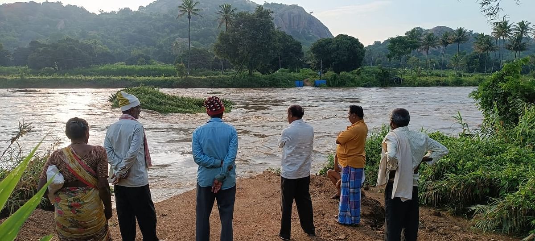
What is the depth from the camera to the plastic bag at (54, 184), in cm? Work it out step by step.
Opposite edges: (50, 165), (53, 204)
Actual size across the view ≈ 32.8 cm
Size in the image = √((53 − 50)² + (204 − 165)²) = 39 px
Focal length ≈ 380 px
Depth = focal length × actual size ÷ size in the image = 380 × 32.8 ÷ 39 = 319.6 cm
